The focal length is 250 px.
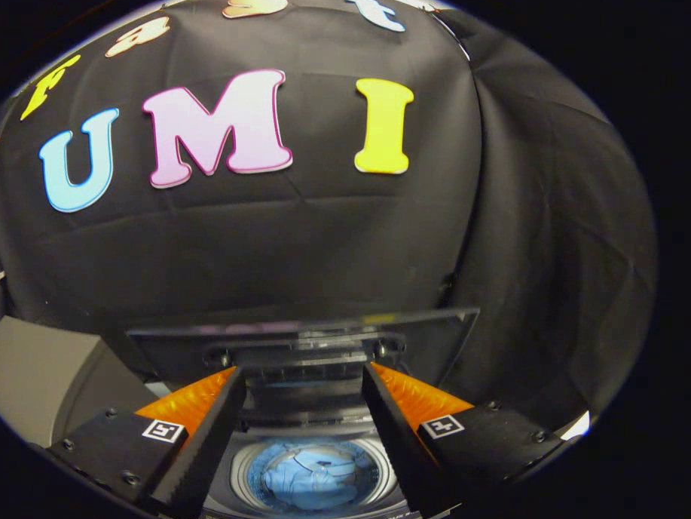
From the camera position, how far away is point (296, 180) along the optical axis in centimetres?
55.0

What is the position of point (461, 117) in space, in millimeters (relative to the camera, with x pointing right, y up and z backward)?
(357, 465, -536)

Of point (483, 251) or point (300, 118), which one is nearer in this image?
point (300, 118)

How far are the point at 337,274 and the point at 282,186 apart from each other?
31.0 cm

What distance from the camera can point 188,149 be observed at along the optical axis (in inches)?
17.27

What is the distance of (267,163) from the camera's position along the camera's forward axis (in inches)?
20.24

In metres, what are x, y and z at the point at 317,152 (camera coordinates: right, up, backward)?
(-0.056, 0.292, -0.531)

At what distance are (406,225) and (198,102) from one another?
2.151 ft

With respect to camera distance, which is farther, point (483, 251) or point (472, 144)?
point (483, 251)

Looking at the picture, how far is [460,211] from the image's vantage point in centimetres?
69.0

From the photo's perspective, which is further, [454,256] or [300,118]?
[454,256]

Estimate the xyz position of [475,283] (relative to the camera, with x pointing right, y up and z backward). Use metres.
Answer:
(0.424, -0.080, -0.720)

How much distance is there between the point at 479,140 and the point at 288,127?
541 millimetres

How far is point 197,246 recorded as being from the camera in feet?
1.793

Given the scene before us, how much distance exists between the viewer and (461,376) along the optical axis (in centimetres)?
76.7

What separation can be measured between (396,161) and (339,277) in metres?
0.400

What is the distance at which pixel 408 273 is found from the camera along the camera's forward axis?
75.4cm

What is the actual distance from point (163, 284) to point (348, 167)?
2.019ft

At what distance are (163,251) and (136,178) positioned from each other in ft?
0.793

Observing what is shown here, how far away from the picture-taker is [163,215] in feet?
1.591

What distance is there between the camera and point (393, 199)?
633mm
